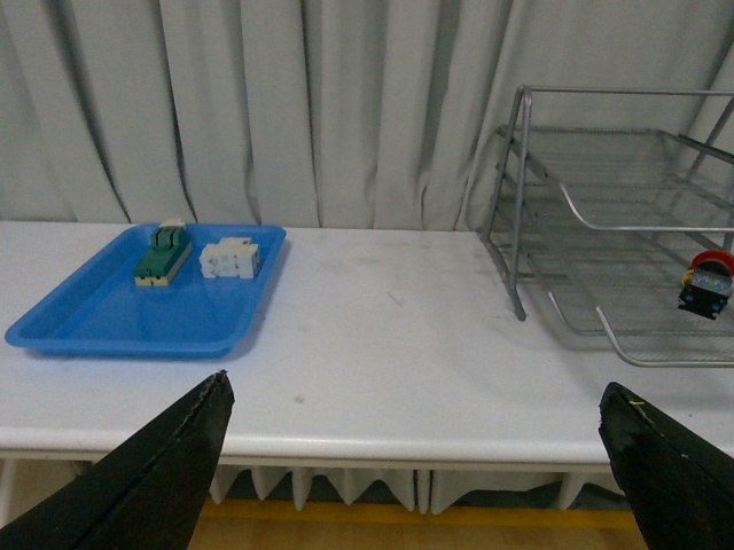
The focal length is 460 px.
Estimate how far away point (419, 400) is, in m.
0.463
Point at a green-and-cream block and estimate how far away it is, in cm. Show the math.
Pixel: (161, 253)
Endpoints: (148, 249), (180, 266)
Size in the image = sqrt((180 - 148)^2 + (266 - 249)^2) = 36 px
Physical size: about 5.5 cm
Depth = focal length * physical size / size in the image = 460 * 5.5 / 36 = 70.3 cm
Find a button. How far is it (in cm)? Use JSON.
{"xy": [704, 284], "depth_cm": 42.7}
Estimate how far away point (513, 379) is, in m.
0.489
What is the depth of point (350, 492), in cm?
106.9
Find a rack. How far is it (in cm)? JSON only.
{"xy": [575, 207], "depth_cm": 46.0}
